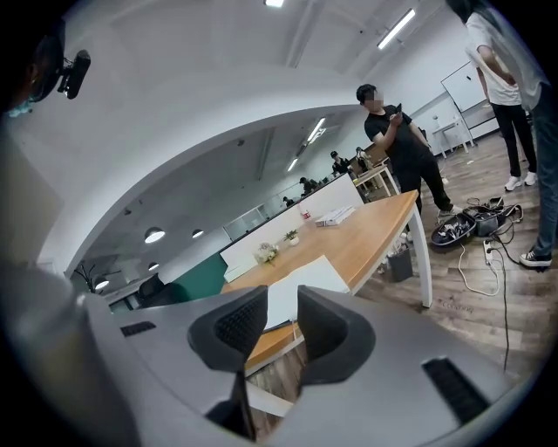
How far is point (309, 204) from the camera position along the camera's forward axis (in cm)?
136.2

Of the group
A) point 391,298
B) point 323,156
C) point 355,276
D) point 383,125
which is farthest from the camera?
point 323,156

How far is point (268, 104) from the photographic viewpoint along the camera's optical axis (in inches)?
59.23

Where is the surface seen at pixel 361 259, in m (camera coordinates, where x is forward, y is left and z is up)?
(0.305, -0.204, -0.099)

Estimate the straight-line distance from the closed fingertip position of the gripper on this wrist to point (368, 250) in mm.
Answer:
326

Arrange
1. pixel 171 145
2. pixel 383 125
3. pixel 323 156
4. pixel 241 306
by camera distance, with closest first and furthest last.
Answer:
pixel 241 306
pixel 383 125
pixel 171 145
pixel 323 156

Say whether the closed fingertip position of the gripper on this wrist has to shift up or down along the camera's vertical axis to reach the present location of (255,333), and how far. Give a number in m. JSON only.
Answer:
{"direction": "down", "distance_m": 0.035}

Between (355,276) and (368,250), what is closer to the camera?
(355,276)

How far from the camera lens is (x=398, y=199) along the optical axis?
1.534 ft

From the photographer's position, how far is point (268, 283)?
0.495 meters

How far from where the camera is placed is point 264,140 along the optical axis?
150.48 inches

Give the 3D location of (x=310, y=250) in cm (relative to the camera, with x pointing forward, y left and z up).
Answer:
(57.8, -12.8, -12.8)

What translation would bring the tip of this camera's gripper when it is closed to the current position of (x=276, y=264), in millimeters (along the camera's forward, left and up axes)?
(544, 20, -167)

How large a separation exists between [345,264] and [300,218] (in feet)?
3.288

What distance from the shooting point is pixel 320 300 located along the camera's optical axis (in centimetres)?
7.7

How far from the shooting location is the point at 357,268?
11.20 inches

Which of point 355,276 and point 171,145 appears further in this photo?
point 171,145

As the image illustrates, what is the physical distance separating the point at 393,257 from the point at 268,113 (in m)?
2.108

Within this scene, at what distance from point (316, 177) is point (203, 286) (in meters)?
5.340

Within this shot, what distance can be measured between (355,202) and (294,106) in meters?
1.652

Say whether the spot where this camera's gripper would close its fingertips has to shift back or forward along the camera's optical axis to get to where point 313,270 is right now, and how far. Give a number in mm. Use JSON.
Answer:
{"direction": "forward", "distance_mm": 287}

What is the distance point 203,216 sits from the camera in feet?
14.784

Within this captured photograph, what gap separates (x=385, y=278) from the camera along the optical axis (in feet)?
3.045

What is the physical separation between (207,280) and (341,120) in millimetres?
5970

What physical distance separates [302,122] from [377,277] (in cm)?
470.6

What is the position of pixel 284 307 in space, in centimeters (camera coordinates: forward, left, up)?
(29.6, -0.6, -21.6)

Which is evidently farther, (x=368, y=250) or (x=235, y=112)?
(x=235, y=112)
